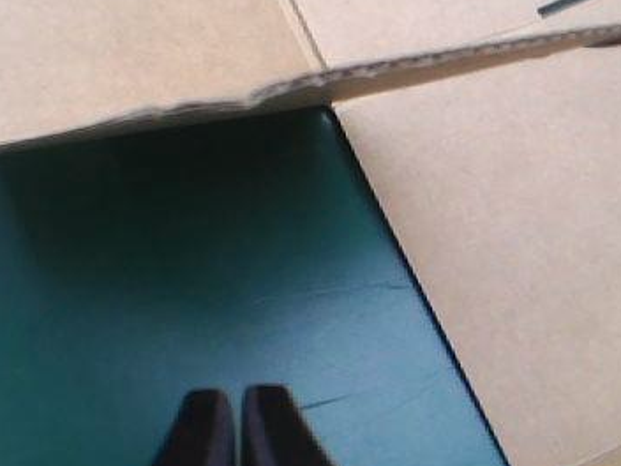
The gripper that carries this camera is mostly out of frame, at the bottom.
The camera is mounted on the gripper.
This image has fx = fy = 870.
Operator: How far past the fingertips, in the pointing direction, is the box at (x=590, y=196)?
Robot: 99 mm
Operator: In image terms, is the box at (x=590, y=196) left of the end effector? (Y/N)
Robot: N
